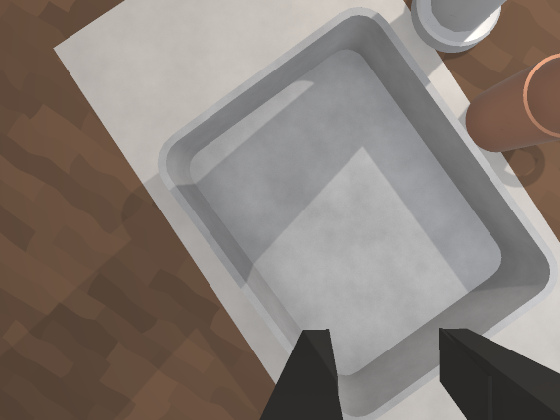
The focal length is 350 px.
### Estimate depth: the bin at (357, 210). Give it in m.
0.384 m

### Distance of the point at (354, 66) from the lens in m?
0.378 m

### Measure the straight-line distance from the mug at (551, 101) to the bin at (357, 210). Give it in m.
0.218 m

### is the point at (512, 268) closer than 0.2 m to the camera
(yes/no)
No

